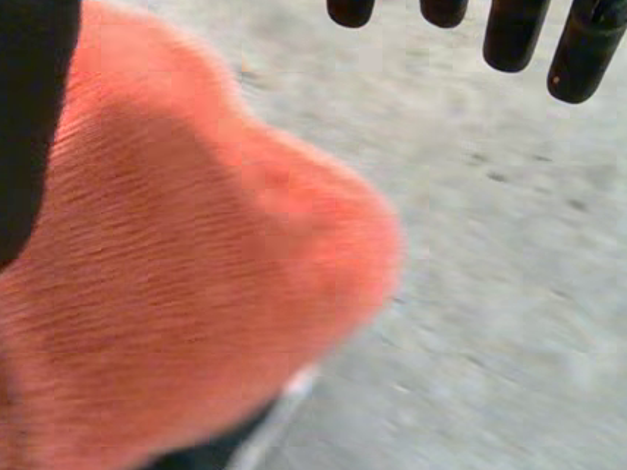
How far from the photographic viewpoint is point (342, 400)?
0.556m

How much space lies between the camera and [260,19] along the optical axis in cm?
54.6

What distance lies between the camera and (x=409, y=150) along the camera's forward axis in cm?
52.6

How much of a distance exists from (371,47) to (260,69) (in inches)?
4.22

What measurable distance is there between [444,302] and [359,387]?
115 mm

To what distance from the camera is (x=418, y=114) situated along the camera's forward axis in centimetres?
52.3

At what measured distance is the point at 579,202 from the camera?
0.500 metres

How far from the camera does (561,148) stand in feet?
1.640

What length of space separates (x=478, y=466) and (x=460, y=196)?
0.826ft

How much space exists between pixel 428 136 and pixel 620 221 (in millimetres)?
183

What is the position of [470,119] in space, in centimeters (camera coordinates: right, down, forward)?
(14.2, -10.4, 51.4)

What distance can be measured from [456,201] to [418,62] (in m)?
0.131

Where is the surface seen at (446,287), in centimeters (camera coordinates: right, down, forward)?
(12.2, 4.8, 52.8)

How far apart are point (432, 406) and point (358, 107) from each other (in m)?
0.287

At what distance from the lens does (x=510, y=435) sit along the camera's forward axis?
1.725 ft

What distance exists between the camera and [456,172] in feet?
1.704

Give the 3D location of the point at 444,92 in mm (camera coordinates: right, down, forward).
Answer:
(118, -128, 517)

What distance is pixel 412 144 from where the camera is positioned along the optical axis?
0.526 metres
